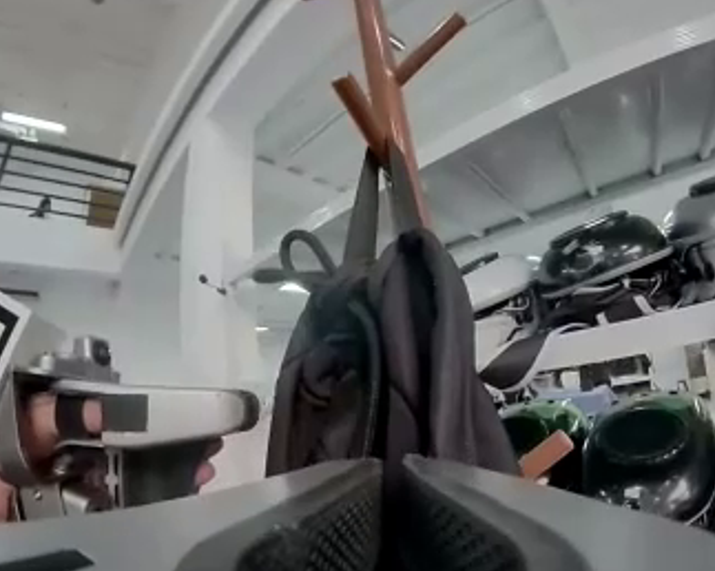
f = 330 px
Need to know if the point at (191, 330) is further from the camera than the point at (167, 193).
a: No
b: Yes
a
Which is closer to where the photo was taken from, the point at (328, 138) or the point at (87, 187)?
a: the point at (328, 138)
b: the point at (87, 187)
a
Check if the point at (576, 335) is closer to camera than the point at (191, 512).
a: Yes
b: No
b
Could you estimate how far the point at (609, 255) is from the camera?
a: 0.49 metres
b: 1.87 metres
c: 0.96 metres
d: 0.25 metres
a
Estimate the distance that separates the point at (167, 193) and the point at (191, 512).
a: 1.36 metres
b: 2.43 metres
b
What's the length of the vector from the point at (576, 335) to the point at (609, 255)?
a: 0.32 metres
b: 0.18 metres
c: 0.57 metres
b
